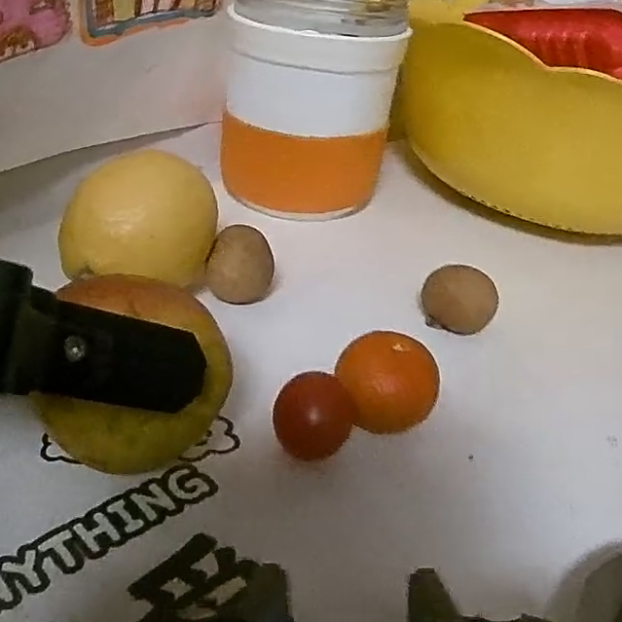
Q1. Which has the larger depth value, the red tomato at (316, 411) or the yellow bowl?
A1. yellow bowl

